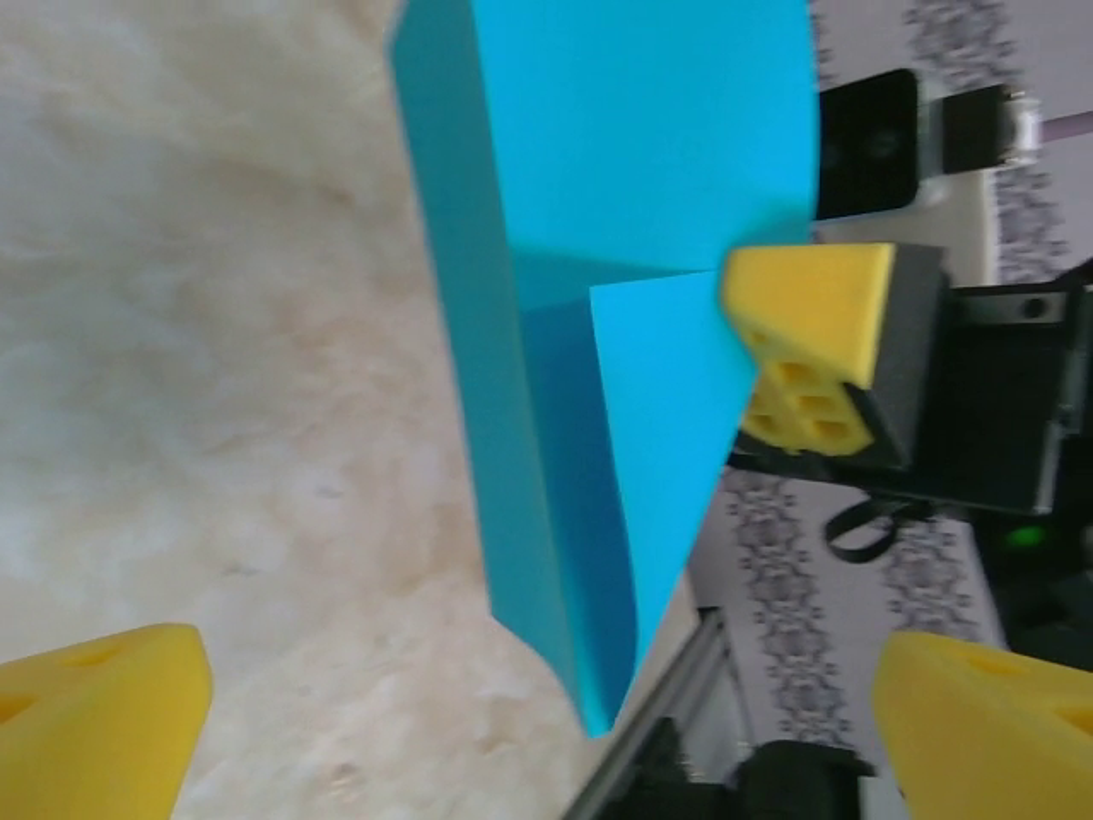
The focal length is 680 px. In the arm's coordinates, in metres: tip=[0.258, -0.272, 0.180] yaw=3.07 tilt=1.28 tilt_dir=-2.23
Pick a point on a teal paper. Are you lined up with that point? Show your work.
Teal paper: pixel (602, 144)
Where the gripper would land if lowered vertically: left of the image
Gap right in the image ≈ -0.005 m (measured in the arm's xy plane; from this camera angle, the point appears right of the landing spot)
Gap up in the image ≈ 0.087 m
Image right, in the arm's axes = (cos(yaw), sin(yaw)) = (cos(3.07), sin(3.07)) = (-0.997, 0.072)
Image up, in the arm's axes = (-sin(yaw), cos(yaw)) = (-0.072, -0.997)
Move = gap right × image right + gap up × image up = -0.005 × (-0.997, 0.072) + 0.087 × (-0.072, -0.997) = (-0.001, -0.087) m
Target = tip + move = (0.258, -0.272) + (-0.001, -0.087) = (0.257, -0.359) m
Distance to move = √((-0.001)² + (-0.087)²) = 0.087 m
Lined up (within 0.02 m)? 0.087 ≥ 0.02, so no
